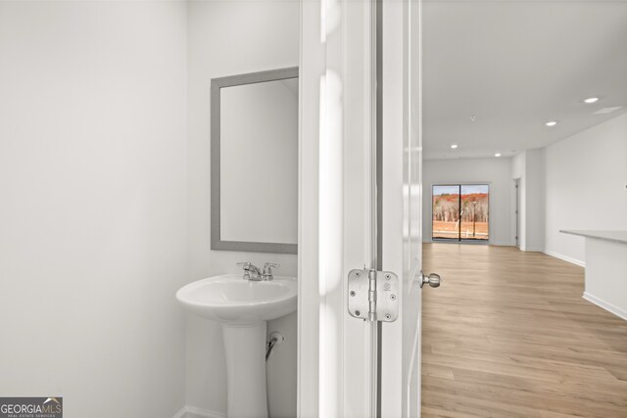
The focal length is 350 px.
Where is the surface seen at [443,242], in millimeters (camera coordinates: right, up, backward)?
(4354, -1117, -11602)

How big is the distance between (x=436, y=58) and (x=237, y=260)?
295cm

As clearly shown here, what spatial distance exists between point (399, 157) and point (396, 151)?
0.01m

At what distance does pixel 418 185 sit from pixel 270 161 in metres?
0.93

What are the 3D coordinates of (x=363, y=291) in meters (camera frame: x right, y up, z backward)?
(0.08, -0.13, -0.56)

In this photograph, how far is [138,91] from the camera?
5.32ft

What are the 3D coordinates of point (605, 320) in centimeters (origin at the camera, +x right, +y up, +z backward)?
(308, -118, -365)

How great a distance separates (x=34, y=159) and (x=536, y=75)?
4682 millimetres

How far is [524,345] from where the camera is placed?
3.03m

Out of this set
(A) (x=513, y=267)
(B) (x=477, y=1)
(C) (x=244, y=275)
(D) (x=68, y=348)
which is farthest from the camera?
(A) (x=513, y=267)

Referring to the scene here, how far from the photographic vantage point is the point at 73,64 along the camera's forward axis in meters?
1.35

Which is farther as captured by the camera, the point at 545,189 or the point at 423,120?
the point at 545,189

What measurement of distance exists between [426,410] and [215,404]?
1.24 meters

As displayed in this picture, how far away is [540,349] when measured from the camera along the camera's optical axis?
9.62 feet

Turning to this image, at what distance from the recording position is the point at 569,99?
4809 mm

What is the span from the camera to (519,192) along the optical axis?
32.9 feet

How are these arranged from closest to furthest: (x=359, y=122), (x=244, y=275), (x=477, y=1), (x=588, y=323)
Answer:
1. (x=359, y=122)
2. (x=244, y=275)
3. (x=477, y=1)
4. (x=588, y=323)

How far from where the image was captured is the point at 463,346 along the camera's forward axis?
3.00m

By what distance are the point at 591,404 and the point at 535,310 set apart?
2014 mm

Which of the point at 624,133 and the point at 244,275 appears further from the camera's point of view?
the point at 624,133

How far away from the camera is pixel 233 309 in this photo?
1.33 m

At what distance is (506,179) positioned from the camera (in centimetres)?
1065
